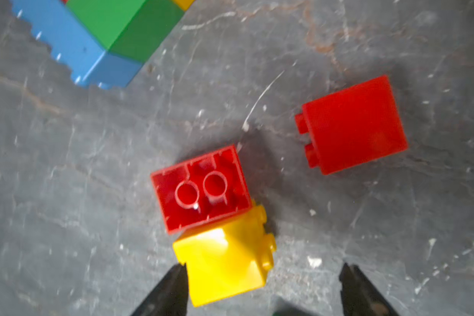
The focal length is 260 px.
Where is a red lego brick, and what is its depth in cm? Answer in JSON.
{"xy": [351, 122], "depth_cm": 11.3}
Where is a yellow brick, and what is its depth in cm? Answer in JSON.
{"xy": [226, 249], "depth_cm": 12.4}
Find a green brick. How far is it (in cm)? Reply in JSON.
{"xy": [122, 7], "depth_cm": 12.3}
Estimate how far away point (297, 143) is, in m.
0.147
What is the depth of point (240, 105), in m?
0.150
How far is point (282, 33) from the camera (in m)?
0.145
